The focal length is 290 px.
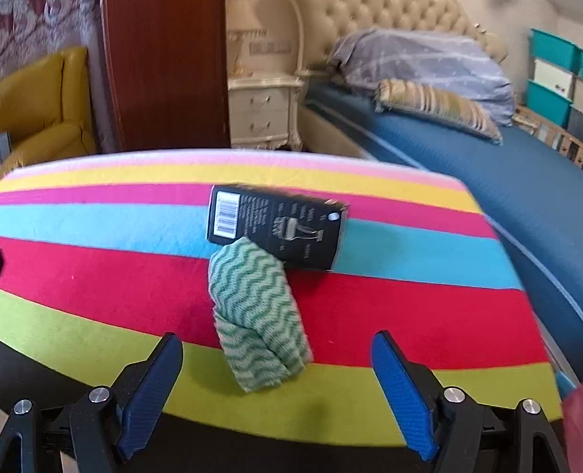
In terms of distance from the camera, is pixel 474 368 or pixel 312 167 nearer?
pixel 474 368

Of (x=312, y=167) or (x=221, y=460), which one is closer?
(x=221, y=460)

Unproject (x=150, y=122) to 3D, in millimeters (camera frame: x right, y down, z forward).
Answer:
(-319, -270, 581)

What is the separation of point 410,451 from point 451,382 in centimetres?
4.7

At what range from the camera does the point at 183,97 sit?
574 mm

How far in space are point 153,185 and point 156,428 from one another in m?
0.241

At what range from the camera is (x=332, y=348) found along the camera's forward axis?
0.147 metres

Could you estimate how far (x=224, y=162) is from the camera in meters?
0.318

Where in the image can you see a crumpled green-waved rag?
(258, 313)

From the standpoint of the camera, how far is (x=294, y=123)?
1543 mm

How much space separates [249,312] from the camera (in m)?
0.126

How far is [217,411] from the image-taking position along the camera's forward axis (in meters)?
0.117

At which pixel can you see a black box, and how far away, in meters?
(278,226), 0.169 meters

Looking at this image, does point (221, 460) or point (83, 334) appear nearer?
point (221, 460)

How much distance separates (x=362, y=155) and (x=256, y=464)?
48.19 inches

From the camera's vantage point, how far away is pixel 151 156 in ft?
1.118

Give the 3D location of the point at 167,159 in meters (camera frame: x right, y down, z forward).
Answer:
(-0.151, -0.099, 0.332)

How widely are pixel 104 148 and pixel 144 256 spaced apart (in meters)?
1.666

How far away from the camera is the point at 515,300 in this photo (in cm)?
17.3
